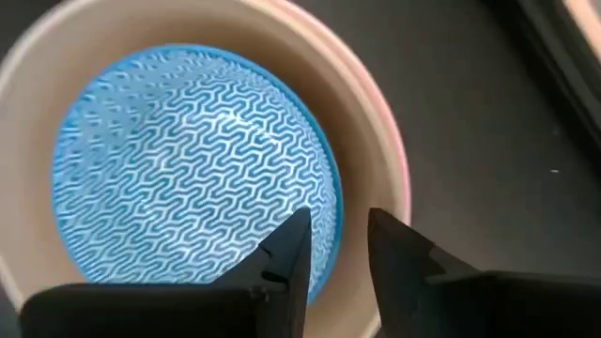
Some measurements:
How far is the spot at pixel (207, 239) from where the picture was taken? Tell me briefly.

Estimated at 14.8 cm.

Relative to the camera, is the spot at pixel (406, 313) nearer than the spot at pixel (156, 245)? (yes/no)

yes

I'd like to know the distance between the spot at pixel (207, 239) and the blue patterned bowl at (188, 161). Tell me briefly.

They're about 3.9 cm apart.

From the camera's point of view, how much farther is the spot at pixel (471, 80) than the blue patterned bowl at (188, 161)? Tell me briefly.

Around 6.0 cm deeper.

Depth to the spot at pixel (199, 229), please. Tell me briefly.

I'd say 14.8 cm.

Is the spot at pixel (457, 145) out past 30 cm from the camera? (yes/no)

no

